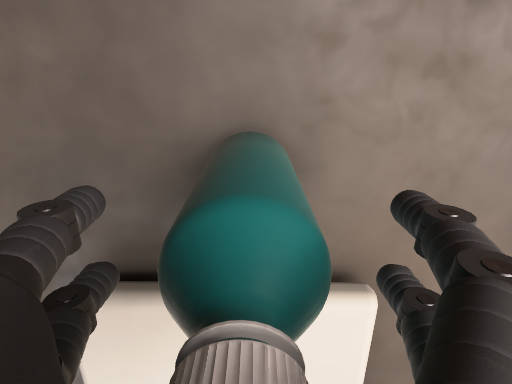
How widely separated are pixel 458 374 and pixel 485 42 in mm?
225

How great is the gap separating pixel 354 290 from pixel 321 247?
0.505 feet

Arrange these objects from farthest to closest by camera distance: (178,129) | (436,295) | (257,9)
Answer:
1. (178,129)
2. (257,9)
3. (436,295)

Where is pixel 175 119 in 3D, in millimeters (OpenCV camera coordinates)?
(-56, -51, 208)

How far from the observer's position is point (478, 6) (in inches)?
7.29

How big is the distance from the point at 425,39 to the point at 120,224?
253mm

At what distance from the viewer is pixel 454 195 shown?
0.230 metres

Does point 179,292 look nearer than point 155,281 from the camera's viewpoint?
Yes

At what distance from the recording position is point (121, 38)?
19.0cm

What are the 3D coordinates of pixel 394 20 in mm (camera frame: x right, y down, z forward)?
(87, -108, 188)

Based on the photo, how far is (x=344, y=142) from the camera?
215 mm

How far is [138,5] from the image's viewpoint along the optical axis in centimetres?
18.4

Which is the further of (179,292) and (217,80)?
(217,80)

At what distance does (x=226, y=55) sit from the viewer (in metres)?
0.194

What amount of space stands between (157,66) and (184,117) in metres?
0.036

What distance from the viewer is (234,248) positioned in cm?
8.1

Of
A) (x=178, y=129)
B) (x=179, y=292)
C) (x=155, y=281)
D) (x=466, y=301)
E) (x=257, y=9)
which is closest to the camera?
(x=466, y=301)

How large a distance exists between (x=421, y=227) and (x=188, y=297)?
3.21 inches

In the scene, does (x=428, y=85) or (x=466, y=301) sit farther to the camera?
(x=428, y=85)

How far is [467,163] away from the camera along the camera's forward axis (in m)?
0.221

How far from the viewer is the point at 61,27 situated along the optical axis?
0.188 metres

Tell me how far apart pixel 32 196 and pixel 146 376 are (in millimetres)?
169

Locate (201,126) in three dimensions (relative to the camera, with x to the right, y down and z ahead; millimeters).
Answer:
(-38, -46, 210)
